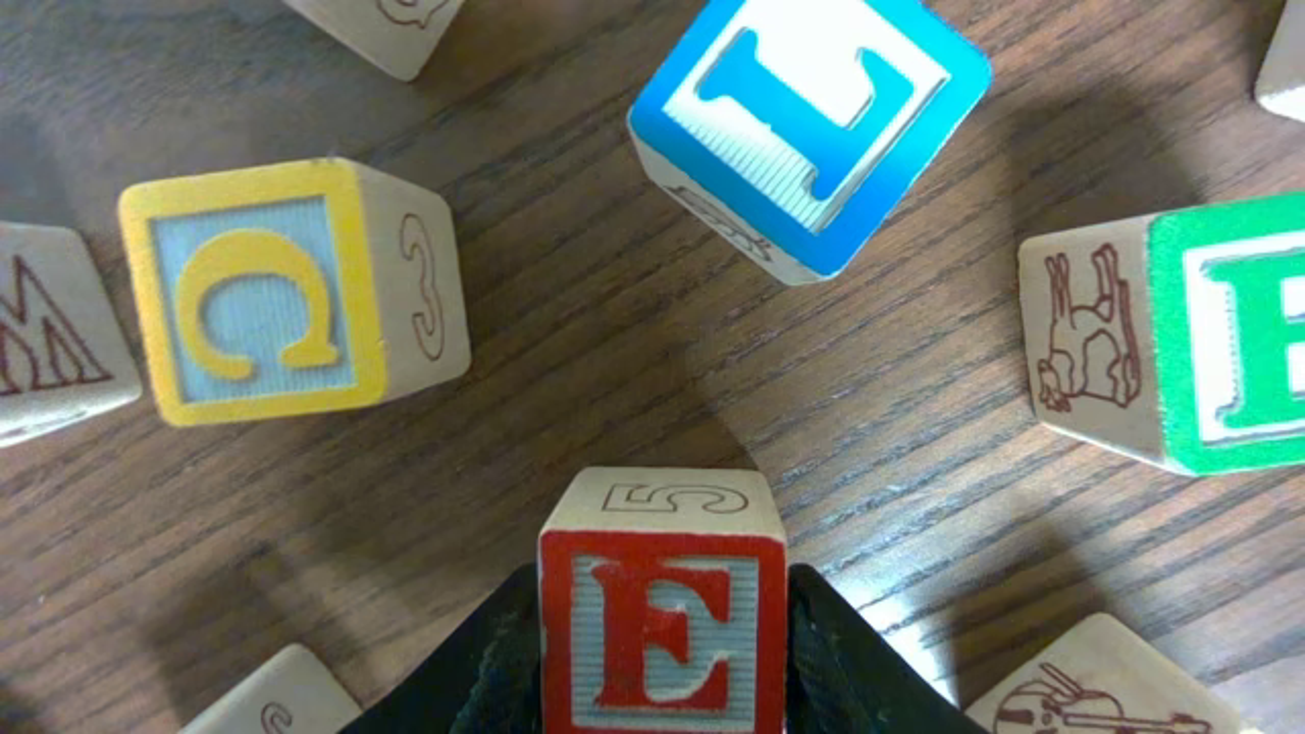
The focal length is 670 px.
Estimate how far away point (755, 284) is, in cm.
10.5
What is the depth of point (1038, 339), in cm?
9.9
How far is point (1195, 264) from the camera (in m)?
0.073
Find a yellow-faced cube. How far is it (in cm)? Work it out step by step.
Location: (296, 282)
Endpoints: (279, 166), (313, 410)
Apparent size = √((313 - 279)² + (410 - 166)²) = 246 px
Physical size ≈ 2.9 cm
Depth = focal length × physical size / apparent size = 670 × 2.9 / 246 = 7.9 cm
